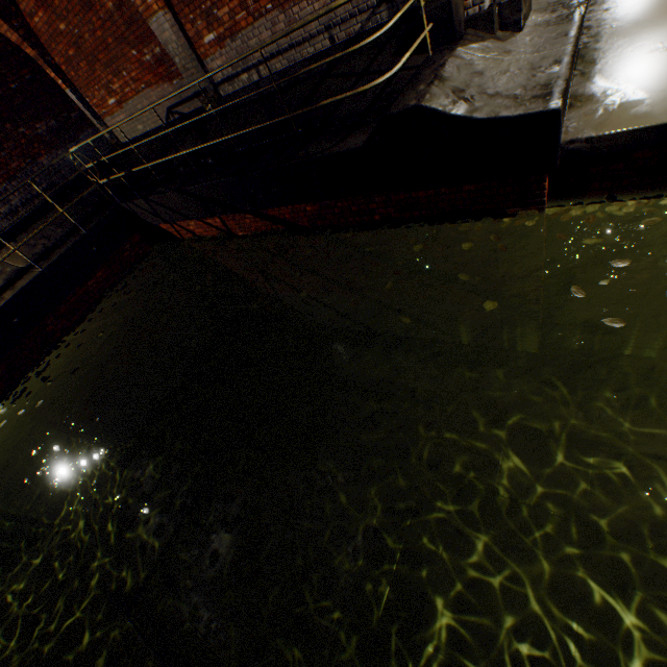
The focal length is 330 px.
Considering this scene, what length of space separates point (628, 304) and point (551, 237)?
5.21 feet

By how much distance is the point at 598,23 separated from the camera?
4117 mm

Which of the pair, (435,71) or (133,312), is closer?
(435,71)

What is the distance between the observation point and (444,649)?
16.4 feet

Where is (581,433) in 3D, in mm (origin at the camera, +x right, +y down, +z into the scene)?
(4091, 1645, 5512)

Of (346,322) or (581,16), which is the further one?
(346,322)

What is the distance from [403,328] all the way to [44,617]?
34.3 feet

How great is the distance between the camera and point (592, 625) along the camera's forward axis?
4.56 metres

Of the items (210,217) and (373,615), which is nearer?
(373,615)

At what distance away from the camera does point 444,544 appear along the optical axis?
225 inches

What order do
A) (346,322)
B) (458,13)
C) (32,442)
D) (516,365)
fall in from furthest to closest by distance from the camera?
(32,442) > (346,322) > (516,365) > (458,13)

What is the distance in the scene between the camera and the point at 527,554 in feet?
17.1

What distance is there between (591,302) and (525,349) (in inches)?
56.1

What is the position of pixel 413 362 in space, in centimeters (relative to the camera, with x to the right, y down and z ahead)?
(177, 64, 740)

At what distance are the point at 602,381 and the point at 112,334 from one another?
413 inches

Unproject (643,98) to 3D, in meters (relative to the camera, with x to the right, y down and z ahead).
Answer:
(2.99, -2.27, 3.22)

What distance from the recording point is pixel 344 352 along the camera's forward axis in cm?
844

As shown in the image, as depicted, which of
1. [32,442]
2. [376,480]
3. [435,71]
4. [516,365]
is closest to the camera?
[435,71]

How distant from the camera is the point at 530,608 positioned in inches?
193

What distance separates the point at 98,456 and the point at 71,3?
1094 cm

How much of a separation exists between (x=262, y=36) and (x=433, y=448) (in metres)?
8.21

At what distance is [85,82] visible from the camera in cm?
861

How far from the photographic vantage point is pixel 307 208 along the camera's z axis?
564 cm
